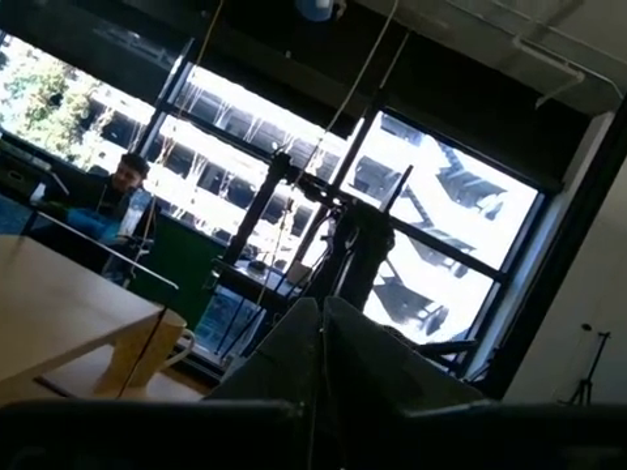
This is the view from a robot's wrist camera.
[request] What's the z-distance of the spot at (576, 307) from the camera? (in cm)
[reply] 297.6
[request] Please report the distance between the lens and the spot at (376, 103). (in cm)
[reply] 317.1
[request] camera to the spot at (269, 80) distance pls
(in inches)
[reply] 124.3
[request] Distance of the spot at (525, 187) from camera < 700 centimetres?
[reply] yes
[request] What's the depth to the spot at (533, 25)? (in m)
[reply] 2.693
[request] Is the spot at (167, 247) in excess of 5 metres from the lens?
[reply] no
